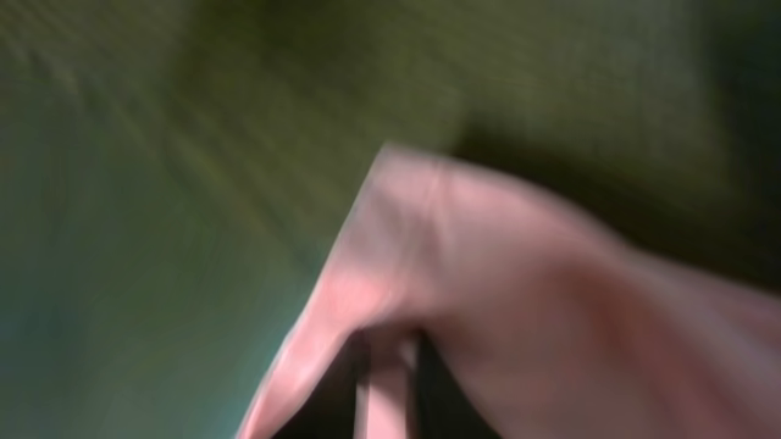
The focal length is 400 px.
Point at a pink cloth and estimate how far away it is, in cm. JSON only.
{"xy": [601, 343], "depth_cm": 12.2}
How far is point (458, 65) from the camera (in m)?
0.15
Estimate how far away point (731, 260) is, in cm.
11.9
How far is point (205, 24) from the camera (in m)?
0.20
